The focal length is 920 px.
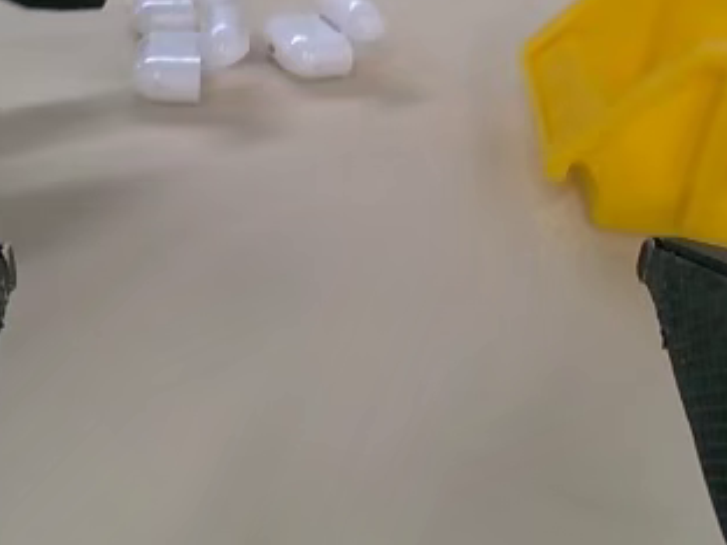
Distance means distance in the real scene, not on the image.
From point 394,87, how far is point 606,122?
0.153 m

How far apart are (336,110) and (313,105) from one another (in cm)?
1.1

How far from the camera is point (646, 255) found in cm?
11.1

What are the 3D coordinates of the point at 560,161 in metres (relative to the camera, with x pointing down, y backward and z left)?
(-0.040, -0.337, -0.070)

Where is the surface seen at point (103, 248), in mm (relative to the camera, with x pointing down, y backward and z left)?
(-8, -306, 88)

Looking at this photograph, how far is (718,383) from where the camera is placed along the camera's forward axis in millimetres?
91

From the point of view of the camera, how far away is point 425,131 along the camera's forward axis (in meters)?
0.418

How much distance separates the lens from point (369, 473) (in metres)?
0.237

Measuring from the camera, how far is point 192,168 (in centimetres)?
36.1

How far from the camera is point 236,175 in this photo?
360 mm

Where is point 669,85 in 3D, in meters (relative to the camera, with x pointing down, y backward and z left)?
(-0.064, -0.319, -0.104)

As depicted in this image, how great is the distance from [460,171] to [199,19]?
0.565ft

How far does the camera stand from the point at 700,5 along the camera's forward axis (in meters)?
0.425

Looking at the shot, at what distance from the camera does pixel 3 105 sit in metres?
0.387

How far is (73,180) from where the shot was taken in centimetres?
34.2
